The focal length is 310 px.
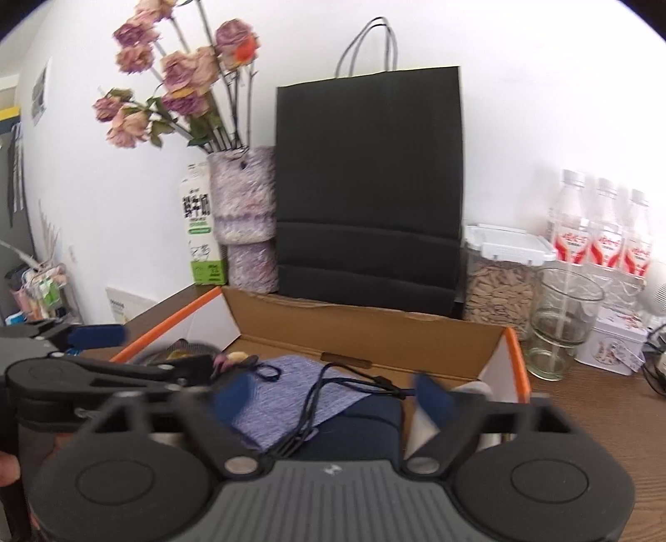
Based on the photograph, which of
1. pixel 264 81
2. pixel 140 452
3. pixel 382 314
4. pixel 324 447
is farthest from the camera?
pixel 264 81

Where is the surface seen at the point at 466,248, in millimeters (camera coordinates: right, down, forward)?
(155, -61, 335)

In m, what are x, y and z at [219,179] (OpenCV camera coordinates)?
(-0.172, -0.183, 0.418)

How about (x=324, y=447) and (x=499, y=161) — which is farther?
(x=499, y=161)

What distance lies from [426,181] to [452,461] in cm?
32.0

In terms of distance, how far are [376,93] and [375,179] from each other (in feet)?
0.359

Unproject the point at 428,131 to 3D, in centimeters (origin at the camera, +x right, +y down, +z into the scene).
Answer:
(10.3, -18.5, 29.1)

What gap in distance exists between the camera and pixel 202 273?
21.90 inches

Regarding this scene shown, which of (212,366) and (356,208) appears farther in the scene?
(356,208)

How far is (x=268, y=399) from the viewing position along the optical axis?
0.205 metres

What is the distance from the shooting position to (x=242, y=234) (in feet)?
1.462

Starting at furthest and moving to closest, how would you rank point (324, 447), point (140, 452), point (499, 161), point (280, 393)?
point (499, 161), point (280, 393), point (324, 447), point (140, 452)

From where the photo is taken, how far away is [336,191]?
37.7 centimetres

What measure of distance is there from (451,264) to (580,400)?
220 millimetres

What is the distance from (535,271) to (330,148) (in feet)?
0.950

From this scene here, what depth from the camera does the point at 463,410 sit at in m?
0.078

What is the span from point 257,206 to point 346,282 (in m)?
0.176

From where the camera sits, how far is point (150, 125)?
1.232 ft

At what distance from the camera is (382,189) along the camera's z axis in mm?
349

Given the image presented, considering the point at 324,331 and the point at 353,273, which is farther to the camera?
the point at 353,273

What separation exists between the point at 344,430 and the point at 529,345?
252mm

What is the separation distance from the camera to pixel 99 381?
10.0 cm

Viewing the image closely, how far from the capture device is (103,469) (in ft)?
0.139
